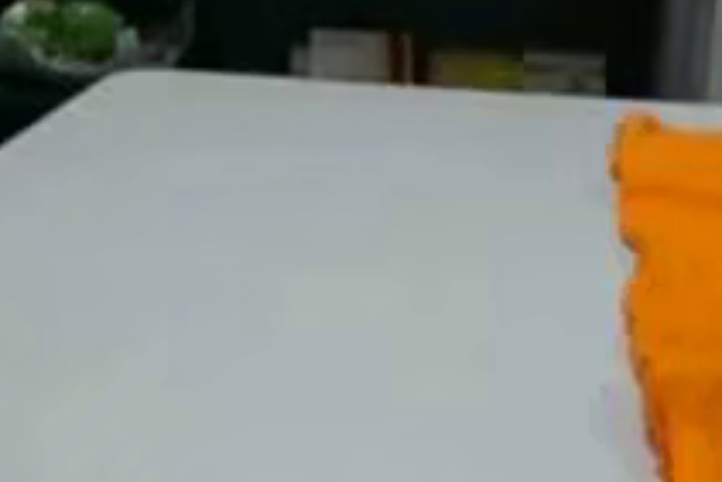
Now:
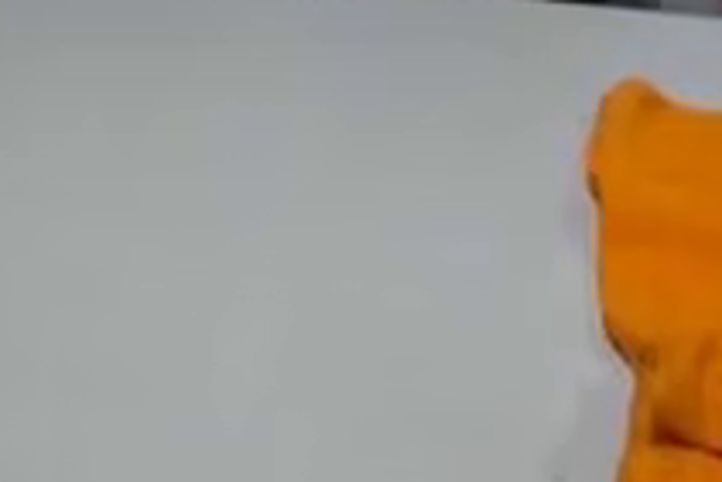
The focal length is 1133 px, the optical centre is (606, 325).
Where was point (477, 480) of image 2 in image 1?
[546, 390]
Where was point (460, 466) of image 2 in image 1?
[535, 384]
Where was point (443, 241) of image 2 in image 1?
[520, 262]
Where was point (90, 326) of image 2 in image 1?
[298, 312]
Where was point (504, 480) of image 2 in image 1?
[563, 390]
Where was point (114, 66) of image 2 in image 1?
[281, 157]
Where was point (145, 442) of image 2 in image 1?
[342, 371]
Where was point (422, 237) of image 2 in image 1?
[506, 260]
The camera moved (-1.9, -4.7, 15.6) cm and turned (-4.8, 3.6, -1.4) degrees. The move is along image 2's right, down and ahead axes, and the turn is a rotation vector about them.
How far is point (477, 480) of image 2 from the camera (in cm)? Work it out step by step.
Same point in image 1: (546, 390)
Lens distortion: small
Corrected for the turn = (546, 390) rotated by (4.8, -3.6, 1.4) degrees = (474, 293)
Disparity in y = 293 - 480 = -187 px
Pixels from centre = 293 - 325 = -32 px
Depth = (focal length * move down - pixels from centre * move ahead) / disparity = (1133 * (-4.7) - (-32) * 15.6) / (-187) = (-5325.1 - (-499.2)) / (-187) = -4825.9 / (-187) = 25.8 cm
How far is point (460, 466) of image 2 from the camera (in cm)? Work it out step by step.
Same point in image 1: (535, 384)
Lens distortion: small
Corrected for the turn = (535, 384) rotated by (4.8, -3.6, 1.4) degrees = (463, 286)
Disparity in y = 286 - 466 = -180 px
Pixels from centre = 286 - 325 = -39 px
Depth = (focal length * move down - pixels from centre * move ahead) / disparity = (1133 * (-4.7) - (-39) * 15.6) / (-180) = (-5325.1 - (-608.4)) / (-180) = -4716.7 / (-180) = 26.2 cm
